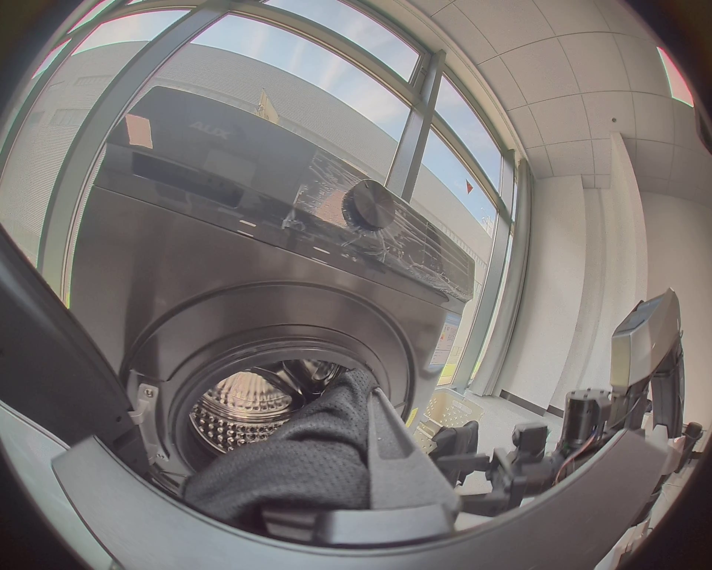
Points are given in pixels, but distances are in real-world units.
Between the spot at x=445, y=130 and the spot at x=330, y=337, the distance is 1636 millimetres.
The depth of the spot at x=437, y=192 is 1205 millimetres.
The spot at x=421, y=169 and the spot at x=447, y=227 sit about 465 millimetres from each other.
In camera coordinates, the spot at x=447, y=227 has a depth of 1313 millimetres.
